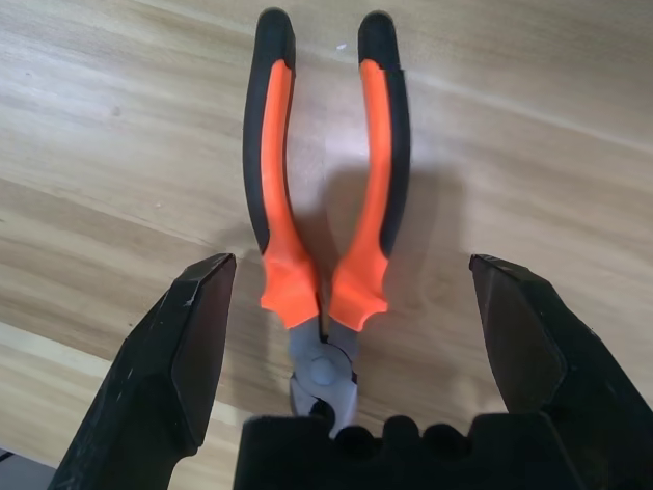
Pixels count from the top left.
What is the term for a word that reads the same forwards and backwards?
A palindrome
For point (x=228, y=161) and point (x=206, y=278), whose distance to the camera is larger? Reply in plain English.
Of point (x=228, y=161) and point (x=206, y=278), the more remote from the camera is point (x=228, y=161).
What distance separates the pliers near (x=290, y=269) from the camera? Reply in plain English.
The camera is separated from the pliers near (x=290, y=269) by 5.3 in.
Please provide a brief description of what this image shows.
A pair of pliers with orange and black handles lies on a wooden surface, with the dark fingers of a gripper visible at the edges of the view.
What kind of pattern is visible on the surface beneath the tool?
The surface displays a streaked wood-grain pattern in light brown tones.
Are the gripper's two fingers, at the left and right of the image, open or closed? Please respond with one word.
Open
